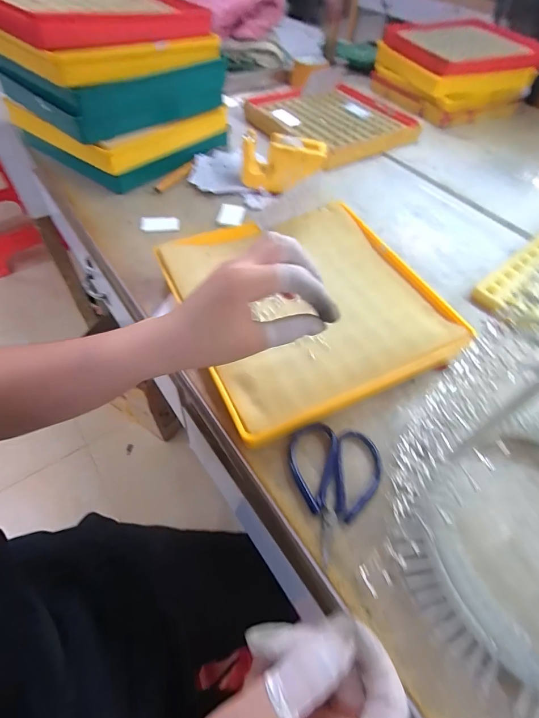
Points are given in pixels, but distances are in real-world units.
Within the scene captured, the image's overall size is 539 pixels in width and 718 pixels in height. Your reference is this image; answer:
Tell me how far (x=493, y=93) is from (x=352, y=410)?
91.7 centimetres

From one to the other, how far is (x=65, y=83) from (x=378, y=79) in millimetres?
791

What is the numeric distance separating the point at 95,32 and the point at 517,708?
2.477 ft

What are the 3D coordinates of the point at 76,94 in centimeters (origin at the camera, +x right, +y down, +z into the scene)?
(-25.1, -34.5, 46.0)

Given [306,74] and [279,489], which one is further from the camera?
[306,74]

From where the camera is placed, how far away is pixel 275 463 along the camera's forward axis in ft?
1.040

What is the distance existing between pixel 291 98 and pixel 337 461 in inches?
32.38

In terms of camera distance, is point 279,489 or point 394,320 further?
point 394,320

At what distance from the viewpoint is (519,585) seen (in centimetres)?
26.9

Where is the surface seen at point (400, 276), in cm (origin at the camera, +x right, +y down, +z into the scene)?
(15.9, -10.0, 42.8)

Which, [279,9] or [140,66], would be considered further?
[279,9]

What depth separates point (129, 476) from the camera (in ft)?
3.419

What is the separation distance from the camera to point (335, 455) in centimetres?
31.8

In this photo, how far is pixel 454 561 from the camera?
0.270 m

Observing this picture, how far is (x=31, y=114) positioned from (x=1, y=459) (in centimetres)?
85.5

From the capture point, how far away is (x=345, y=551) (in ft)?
0.925

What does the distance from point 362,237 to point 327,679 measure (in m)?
0.426

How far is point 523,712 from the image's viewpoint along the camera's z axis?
22.2 cm

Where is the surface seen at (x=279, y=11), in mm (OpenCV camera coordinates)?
(25, -831, 841)

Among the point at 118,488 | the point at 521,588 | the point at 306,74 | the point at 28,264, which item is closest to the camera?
the point at 521,588

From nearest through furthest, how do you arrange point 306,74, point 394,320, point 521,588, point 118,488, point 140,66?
1. point 521,588
2. point 394,320
3. point 140,66
4. point 306,74
5. point 118,488

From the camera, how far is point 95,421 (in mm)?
1069

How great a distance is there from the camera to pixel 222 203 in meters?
0.561
